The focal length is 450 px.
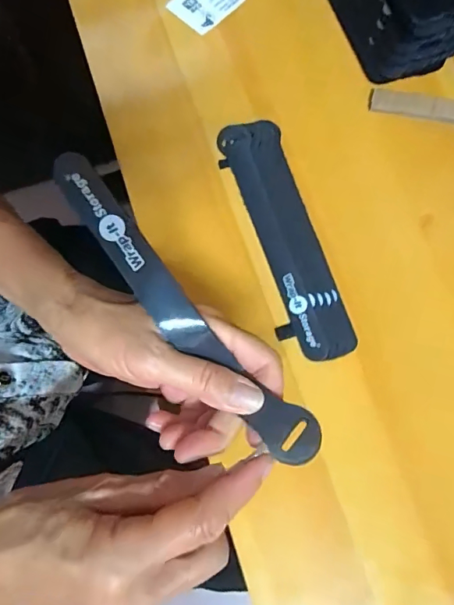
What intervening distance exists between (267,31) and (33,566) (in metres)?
0.441

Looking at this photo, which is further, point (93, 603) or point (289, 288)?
point (289, 288)

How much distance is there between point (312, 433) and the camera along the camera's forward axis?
8.86 inches

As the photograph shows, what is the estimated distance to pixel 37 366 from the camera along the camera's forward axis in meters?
0.315

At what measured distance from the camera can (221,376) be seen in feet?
0.745

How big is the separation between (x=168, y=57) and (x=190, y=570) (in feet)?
1.298

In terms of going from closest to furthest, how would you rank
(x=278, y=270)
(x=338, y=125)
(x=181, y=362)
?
(x=181, y=362) → (x=278, y=270) → (x=338, y=125)

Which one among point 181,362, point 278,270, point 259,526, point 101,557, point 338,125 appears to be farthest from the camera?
point 338,125

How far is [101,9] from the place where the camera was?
0.411 m

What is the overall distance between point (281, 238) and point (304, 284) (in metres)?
0.042

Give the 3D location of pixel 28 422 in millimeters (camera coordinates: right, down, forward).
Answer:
(-128, 78, 288)

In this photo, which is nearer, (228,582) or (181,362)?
(181,362)

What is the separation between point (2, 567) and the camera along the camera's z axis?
0.200 m

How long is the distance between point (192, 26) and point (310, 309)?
0.287 m

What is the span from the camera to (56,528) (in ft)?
0.642

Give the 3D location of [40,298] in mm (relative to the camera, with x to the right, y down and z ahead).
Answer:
(-102, -2, 243)

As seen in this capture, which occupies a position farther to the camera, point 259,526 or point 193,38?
point 193,38

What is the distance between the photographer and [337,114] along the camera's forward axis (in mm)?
384

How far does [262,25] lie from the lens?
413 millimetres

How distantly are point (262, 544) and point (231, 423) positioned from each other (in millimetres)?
117

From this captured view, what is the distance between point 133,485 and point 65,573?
0.145ft

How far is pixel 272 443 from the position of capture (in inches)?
8.89

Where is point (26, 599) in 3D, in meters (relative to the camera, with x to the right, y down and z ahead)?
(-0.092, 0.137, 0.206)
